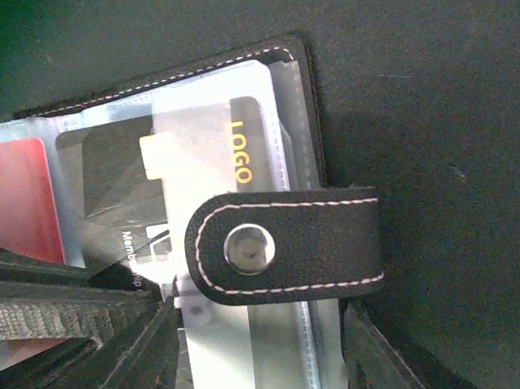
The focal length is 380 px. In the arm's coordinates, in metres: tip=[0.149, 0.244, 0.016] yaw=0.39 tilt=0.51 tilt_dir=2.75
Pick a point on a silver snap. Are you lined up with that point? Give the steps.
Silver snap: pixel (248, 243)
Going straight down, the gripper lands at: (260, 321)
Offset right in the image ≈ 0.004 m
Offset up in the image ≈ 0.024 m
Image right, in the arm's axes = (cos(yaw), sin(yaw)) = (cos(0.39), sin(0.39)) = (0.925, 0.380)
Image up, in the arm's axes = (-sin(yaw), cos(yaw)) = (-0.380, 0.925)
Move = offset right * image right + offset up * image up = 0.004 * (0.925, 0.380) + 0.024 * (-0.380, 0.925) = (-0.005, 0.024) m
New position = tip + move = (0.149, 0.244) + (-0.005, 0.024) = (0.144, 0.268) m
Distance to move = sqrt((-0.005)^2 + 0.024^2) = 0.025 m
Lined up (within 0.02 m)? 0.025 >= 0.02, so no
